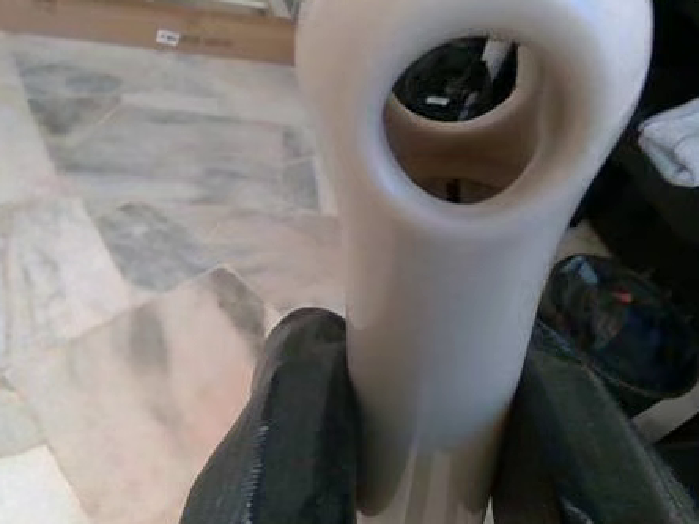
### Range to the point at (386,315)?
A. 0.065 m B. 0.131 m
A. 0.065 m

### Range to the point at (5,431)?
A. 1.851 m B. 0.871 m
B. 0.871 m

### Range to the point at (542,241)?
A. 0.061 m B. 0.041 m C. 0.091 m D. 0.136 m
A. 0.061 m

### Range to the point at (218,457)?
A. 0.129 m B. 0.074 m
B. 0.074 m

